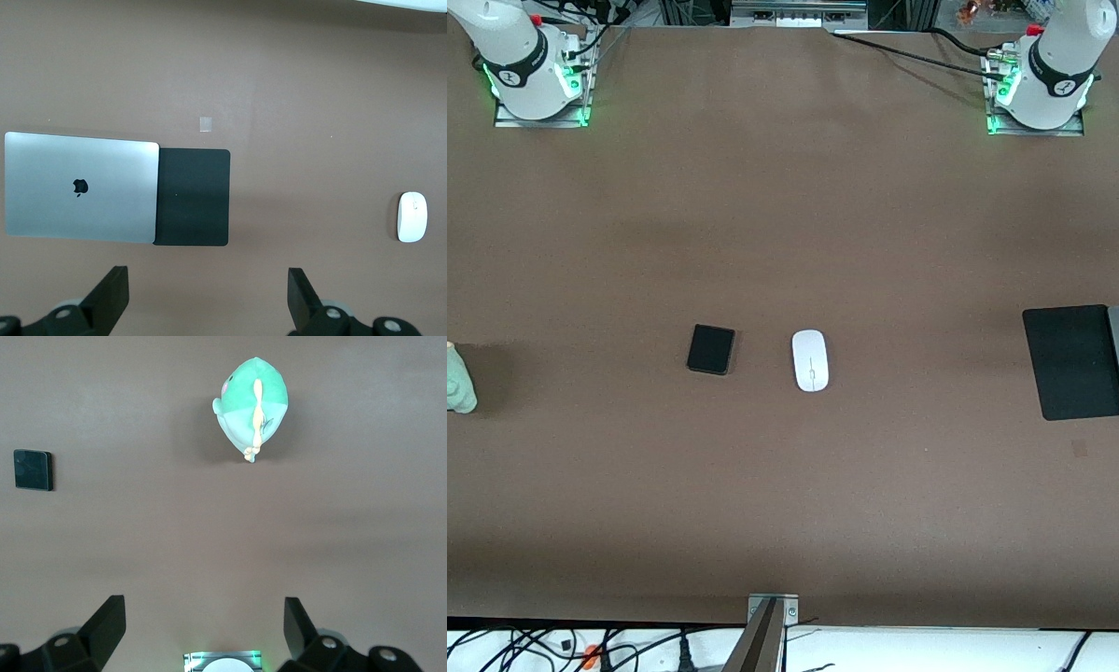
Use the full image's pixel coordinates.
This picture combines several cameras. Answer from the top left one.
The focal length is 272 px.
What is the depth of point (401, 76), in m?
0.567
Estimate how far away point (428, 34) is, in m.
0.561
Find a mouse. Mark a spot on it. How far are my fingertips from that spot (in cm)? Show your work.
Where the fingertips would meet: at (208, 273), depth: about 16.4 cm
Mouse: at (411, 217), depth: about 57.4 cm
Forward = object depth - fingertip depth = 57.4 - 16.4 = 41.0 cm
Right of the fingertips: about 40.7 cm
Down from the fingertips: about 3.7 cm
Straight-line distance = sqrt(forward^2 + right^2 + down^2) = sqrt(41.0^2 + 40.7^2 + 3.7^2) = 57.9 cm
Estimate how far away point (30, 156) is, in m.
0.535
